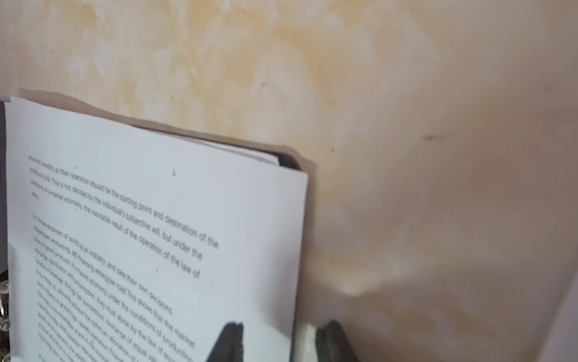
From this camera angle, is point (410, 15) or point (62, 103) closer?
point (410, 15)

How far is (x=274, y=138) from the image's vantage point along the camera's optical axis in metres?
0.102

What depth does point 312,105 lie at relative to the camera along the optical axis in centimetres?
9.3

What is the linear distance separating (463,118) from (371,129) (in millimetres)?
20

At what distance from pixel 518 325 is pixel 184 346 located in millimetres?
110

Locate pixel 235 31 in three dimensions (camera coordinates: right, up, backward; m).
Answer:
(-0.016, 0.042, -0.104)

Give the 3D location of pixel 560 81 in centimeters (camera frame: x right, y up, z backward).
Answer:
(4.8, 1.7, -6.3)

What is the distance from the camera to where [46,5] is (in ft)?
0.568

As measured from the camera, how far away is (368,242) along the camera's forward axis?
91 mm

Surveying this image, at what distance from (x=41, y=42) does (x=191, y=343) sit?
163mm

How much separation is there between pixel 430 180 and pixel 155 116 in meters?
0.099

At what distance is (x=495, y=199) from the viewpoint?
0.073 meters

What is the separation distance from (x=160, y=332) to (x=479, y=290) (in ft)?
0.391

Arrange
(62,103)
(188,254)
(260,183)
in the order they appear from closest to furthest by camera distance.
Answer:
(260,183), (188,254), (62,103)

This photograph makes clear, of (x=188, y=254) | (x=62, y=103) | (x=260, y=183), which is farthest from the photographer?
(x=62, y=103)

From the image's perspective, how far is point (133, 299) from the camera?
157 millimetres

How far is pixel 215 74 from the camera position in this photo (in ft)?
0.366

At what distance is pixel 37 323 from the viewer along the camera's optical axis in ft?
0.749

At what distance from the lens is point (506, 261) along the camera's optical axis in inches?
2.91

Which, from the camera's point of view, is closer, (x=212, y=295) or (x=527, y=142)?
(x=527, y=142)

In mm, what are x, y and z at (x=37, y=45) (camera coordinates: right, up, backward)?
(-136, 69, -185)

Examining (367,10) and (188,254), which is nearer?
(367,10)

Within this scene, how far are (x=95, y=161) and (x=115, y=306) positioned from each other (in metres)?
0.061
